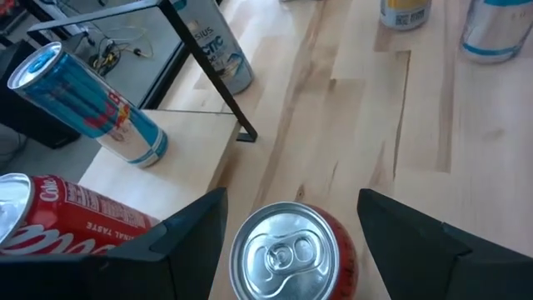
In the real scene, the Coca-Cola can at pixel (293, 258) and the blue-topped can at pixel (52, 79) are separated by 224 mm, point to point.
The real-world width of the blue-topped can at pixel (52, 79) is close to 49 mm.
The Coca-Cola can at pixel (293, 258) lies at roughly 124 mm from the camera.
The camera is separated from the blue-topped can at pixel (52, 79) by 207 mm.
